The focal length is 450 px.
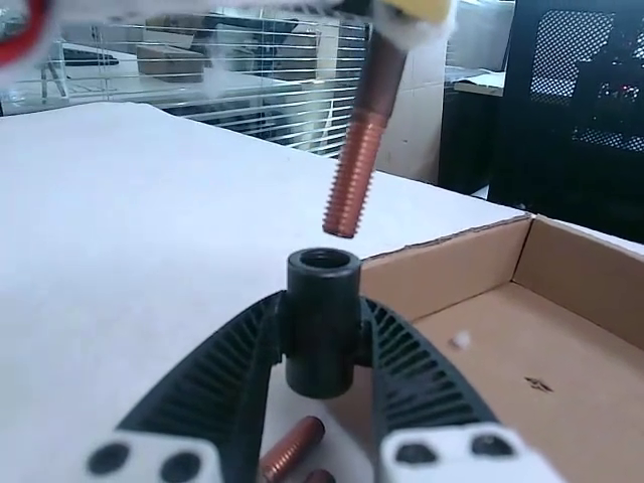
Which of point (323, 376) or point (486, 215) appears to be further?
point (486, 215)

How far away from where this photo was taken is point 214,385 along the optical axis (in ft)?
0.30

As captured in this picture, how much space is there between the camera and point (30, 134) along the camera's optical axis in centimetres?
50.2

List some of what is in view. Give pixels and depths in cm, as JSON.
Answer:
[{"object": "black sleeve", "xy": [322, 326], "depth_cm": 12.0}]

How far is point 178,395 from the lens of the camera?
0.09 m

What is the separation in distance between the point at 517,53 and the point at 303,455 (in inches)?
21.64

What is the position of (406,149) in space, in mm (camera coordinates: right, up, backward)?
(174, 218, -1069)

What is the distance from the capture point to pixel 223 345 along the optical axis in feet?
0.34

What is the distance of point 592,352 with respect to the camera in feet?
0.65

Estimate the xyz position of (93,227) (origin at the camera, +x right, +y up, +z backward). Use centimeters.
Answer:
(-15.3, 0.9, -29.2)

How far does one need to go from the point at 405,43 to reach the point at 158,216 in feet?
0.85

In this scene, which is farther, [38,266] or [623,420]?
[38,266]

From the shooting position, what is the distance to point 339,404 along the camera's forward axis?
16.6 cm

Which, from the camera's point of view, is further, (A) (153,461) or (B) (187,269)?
(B) (187,269)

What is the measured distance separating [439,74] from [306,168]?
718 millimetres

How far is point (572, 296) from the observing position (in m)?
0.22

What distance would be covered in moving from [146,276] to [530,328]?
0.640 feet

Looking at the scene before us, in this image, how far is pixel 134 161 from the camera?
1.423 ft
